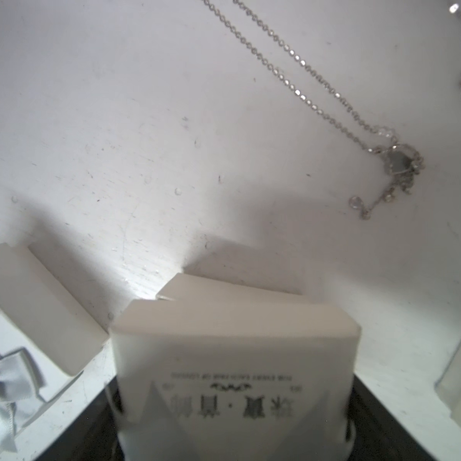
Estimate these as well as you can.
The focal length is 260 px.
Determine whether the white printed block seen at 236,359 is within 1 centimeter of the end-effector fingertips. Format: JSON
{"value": false}

